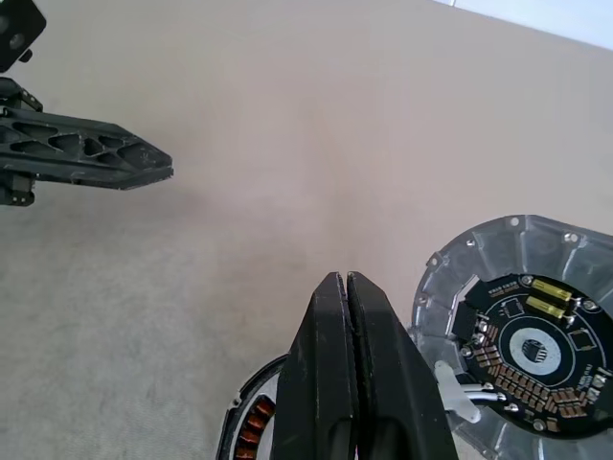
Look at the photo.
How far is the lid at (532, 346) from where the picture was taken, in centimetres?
approximately 12.1 centimetres
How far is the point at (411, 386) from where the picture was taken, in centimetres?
approximately 6.4 centimetres
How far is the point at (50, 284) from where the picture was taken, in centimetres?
approximately 21.1 centimetres
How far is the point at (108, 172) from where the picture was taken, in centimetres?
approximately 17.9 centimetres
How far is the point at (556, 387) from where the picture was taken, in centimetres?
approximately 11.6 centimetres
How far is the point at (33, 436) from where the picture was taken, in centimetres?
approximately 15.8 centimetres
